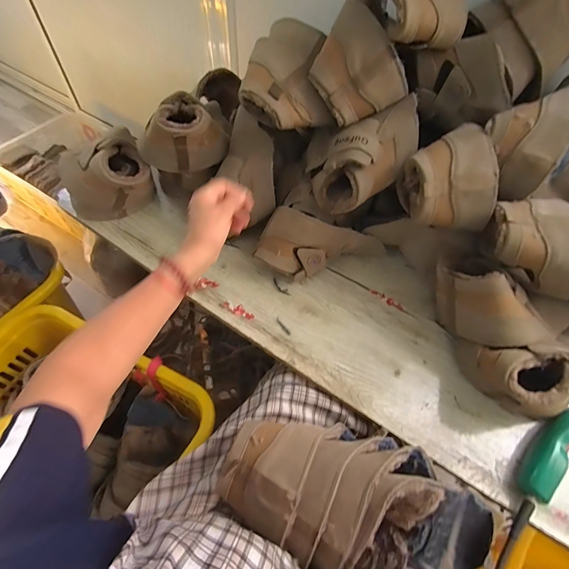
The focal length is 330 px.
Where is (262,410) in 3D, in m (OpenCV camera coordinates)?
(-0.035, 0.195, 0.509)

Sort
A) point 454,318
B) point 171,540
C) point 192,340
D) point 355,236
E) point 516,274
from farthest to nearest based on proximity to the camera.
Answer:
point 192,340 > point 355,236 > point 454,318 > point 516,274 > point 171,540

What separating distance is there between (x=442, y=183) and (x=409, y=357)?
0.948ft

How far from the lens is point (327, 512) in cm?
37.2

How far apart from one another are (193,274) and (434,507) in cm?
39.0

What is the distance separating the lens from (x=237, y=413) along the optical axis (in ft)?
1.78

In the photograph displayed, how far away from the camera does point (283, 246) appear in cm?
57.6

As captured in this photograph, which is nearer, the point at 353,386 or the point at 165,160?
the point at 353,386

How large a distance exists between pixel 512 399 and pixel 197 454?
453 millimetres

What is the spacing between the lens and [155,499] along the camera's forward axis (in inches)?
17.93

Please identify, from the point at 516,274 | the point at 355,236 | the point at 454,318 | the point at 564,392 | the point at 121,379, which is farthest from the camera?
the point at 355,236

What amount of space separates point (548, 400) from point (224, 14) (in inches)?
43.66

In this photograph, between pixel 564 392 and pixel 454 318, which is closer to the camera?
pixel 564 392

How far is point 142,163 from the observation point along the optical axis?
2.042 ft

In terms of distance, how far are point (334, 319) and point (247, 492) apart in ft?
1.02

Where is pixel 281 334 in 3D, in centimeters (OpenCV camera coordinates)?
(-0.6, 8.8, 58.0)

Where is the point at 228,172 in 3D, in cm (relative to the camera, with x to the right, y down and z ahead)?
(-10.7, -21.4, 63.1)

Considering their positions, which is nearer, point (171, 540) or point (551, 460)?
point (171, 540)

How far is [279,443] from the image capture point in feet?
1.37

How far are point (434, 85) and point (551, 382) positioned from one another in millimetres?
483

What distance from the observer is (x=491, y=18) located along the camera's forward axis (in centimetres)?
51.3

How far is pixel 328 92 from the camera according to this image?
1.628 ft

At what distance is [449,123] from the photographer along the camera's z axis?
56.2 centimetres
